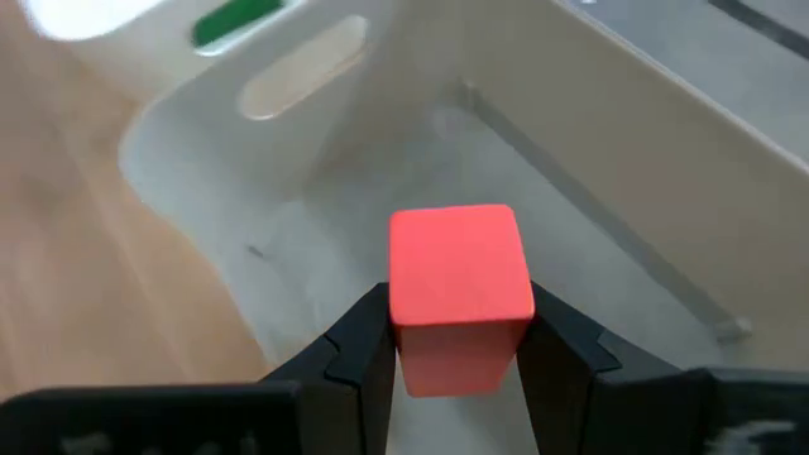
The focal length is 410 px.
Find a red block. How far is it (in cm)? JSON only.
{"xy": [462, 297], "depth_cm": 8.6}
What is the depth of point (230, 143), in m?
0.154
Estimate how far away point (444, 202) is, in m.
0.196
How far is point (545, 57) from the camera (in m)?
0.145
